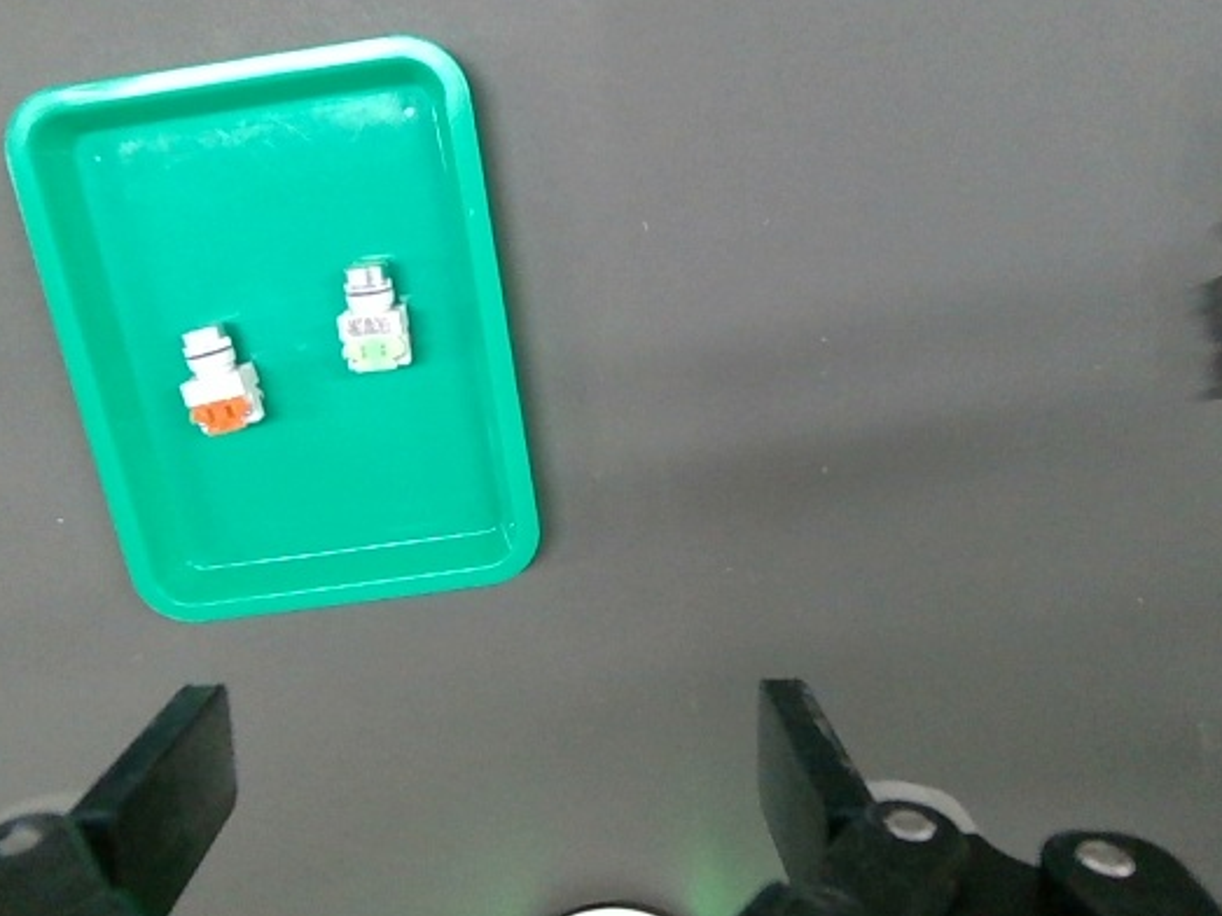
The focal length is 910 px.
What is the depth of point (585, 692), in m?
0.635
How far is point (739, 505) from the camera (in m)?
0.596
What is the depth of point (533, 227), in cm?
54.5
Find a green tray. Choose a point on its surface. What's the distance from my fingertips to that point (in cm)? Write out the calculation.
Where the fingertips would meet: at (499, 742), depth ~ 16.4 cm
Green tray: at (192, 197), depth ~ 53.9 cm
Ahead = object depth - fingertip depth = 53.9 - 16.4 = 37.5 cm
Right of the fingertips ~ -20.7 cm
Down from the fingertips ~ -18.3 cm
Total distance = sqrt(ahead**2 + right**2 + down**2) = sqrt(37.5**2 + (-20.7)**2 + (-18.3)**2) = 46.6 cm
